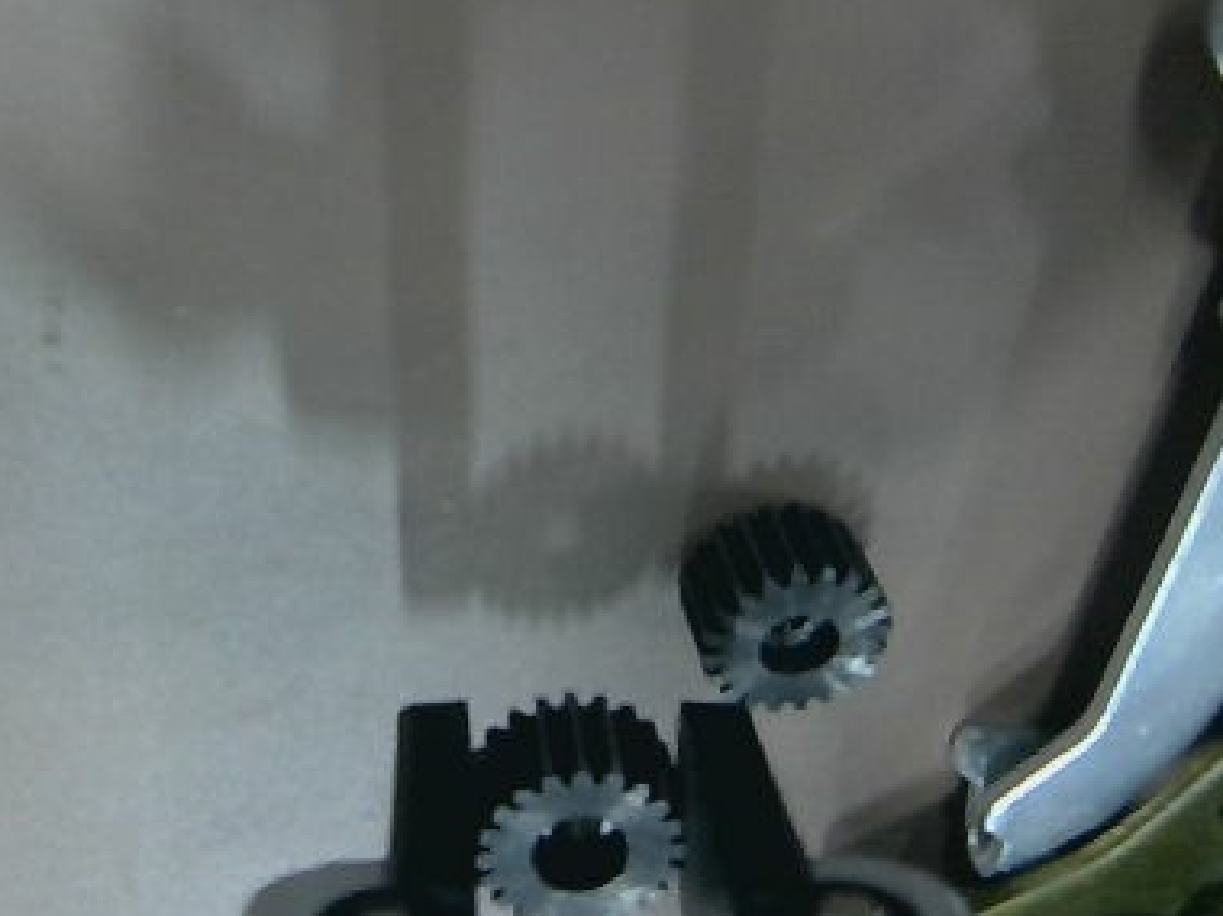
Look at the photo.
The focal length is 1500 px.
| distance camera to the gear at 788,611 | 16.2 cm. |
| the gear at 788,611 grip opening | 2.1 cm. |
